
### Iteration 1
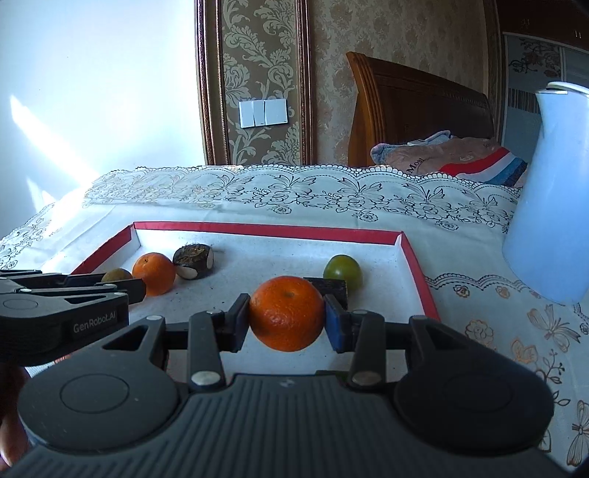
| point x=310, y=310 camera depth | 12.2 cm |
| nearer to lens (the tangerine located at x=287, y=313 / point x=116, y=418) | Point x=116, y=418 |

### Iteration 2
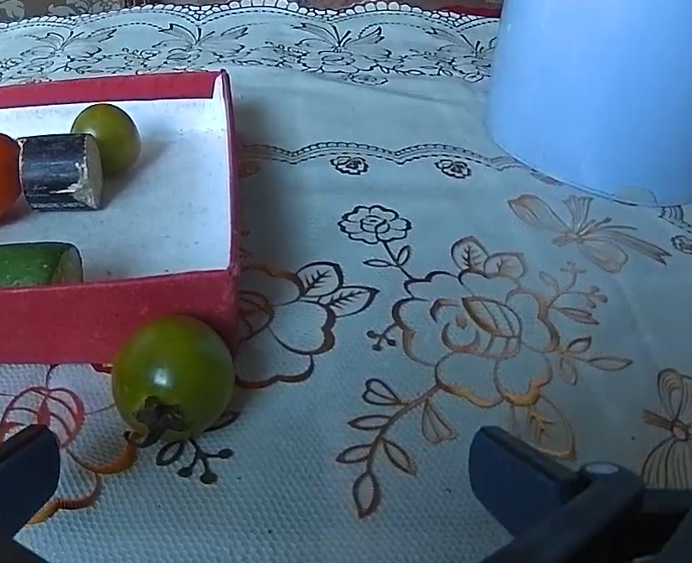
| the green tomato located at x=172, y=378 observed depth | 15.1 cm |
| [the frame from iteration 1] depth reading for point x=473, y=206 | 39.3 cm |
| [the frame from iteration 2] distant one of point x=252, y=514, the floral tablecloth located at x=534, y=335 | The floral tablecloth located at x=534, y=335 |
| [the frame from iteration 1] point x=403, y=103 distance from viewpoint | 109.4 cm |
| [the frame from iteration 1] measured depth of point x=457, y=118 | 140.4 cm |
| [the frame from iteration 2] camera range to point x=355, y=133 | 33.9 cm |
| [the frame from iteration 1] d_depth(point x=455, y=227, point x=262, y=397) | 28.0 cm |
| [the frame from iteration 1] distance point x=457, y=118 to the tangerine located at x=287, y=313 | 186.3 cm |
